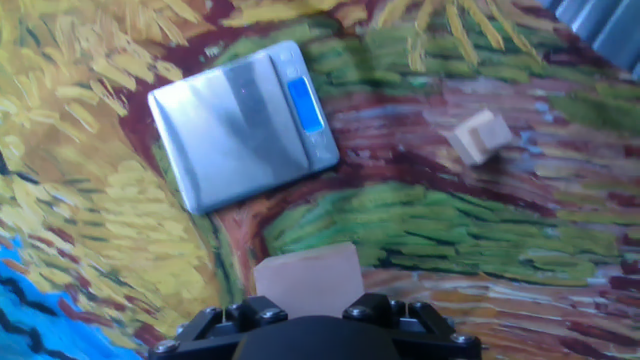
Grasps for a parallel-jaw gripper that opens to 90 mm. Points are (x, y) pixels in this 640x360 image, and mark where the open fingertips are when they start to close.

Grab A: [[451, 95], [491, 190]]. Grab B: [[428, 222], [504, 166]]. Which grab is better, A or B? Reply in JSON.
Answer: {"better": "A", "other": "slips"}

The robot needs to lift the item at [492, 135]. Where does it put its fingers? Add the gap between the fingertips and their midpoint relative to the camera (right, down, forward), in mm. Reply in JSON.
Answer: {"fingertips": [[437, 162], [512, 113]], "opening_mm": 67, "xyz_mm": [116, -29, 344]}

